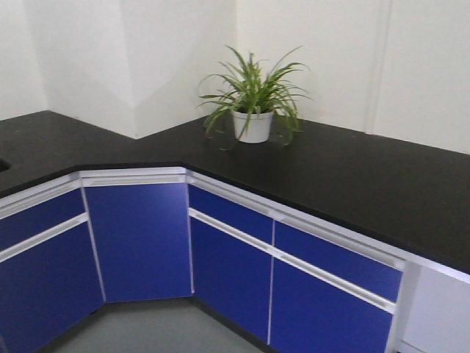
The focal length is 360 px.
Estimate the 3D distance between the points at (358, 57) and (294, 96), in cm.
33.1
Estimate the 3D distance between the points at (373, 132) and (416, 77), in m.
0.278
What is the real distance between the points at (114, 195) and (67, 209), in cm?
17.9
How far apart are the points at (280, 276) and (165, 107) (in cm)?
89.7
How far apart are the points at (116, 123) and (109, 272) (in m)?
0.623
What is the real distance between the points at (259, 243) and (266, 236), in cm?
4.9
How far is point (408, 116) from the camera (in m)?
1.456
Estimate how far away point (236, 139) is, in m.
1.441
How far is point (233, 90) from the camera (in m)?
1.402
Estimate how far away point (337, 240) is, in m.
1.013
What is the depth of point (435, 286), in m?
1.224
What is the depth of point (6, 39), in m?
1.651
